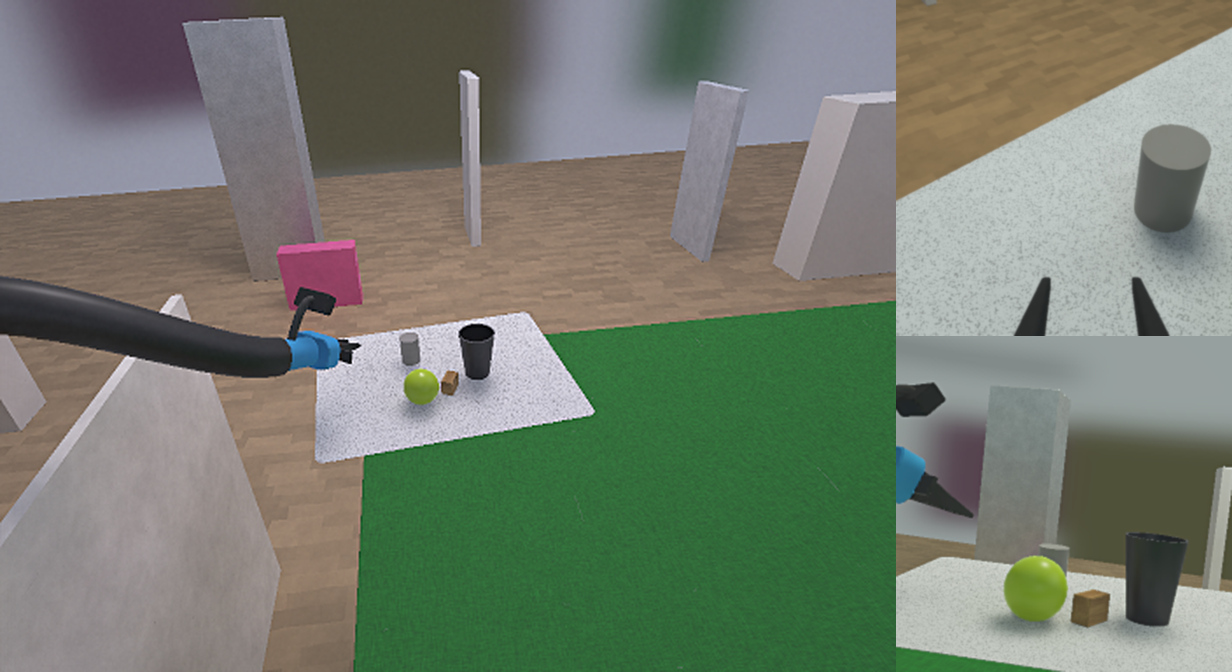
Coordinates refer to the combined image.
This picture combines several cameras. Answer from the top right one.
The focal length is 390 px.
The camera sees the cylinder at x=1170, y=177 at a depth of 216 millimetres.
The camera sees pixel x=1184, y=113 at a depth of 339 millimetres.
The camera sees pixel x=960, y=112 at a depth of 1594 millimetres.
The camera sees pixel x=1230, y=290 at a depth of 220 millimetres.
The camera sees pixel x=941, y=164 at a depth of 1380 millimetres.
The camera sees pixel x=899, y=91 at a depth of 1721 millimetres.
